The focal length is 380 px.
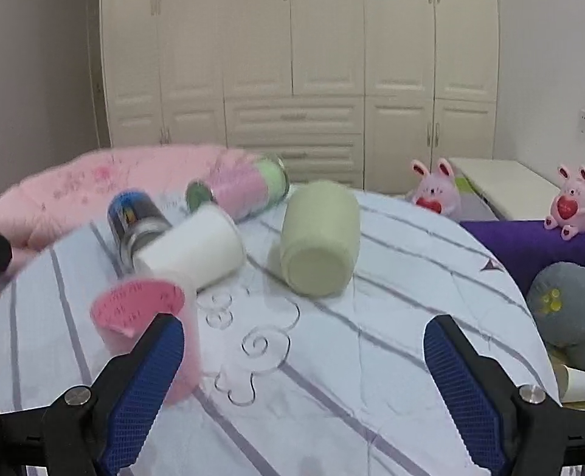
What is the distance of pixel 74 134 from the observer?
2.933m

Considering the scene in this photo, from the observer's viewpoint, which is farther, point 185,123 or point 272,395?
point 185,123

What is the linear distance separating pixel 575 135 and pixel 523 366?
1358 millimetres

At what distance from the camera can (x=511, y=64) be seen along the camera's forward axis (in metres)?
1.554

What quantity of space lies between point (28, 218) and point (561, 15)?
204.5cm

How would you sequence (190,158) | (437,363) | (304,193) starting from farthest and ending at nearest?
(190,158) → (304,193) → (437,363)

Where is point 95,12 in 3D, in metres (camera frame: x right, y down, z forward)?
(-1.890, -2.107, 2.734)

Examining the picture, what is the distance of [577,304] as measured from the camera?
57.1cm

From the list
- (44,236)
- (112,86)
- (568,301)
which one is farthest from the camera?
(112,86)

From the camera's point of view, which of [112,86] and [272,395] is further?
[112,86]

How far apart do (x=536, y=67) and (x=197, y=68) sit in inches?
69.55

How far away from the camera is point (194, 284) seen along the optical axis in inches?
12.29

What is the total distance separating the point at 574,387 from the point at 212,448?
0.615 metres

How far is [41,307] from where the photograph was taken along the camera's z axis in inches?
12.00

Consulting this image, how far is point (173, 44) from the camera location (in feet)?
6.121

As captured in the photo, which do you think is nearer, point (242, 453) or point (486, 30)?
point (242, 453)

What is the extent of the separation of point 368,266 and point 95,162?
55.43 inches

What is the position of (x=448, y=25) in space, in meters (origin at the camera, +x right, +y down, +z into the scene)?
(0.842, -1.142, 1.674)

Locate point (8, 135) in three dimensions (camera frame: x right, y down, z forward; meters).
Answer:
(-2.116, -0.731, 2.127)

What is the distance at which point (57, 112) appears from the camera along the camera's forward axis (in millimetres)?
2656

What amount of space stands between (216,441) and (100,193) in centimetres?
108.1

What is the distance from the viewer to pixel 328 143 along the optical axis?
2042 millimetres

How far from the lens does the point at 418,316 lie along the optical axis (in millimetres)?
288
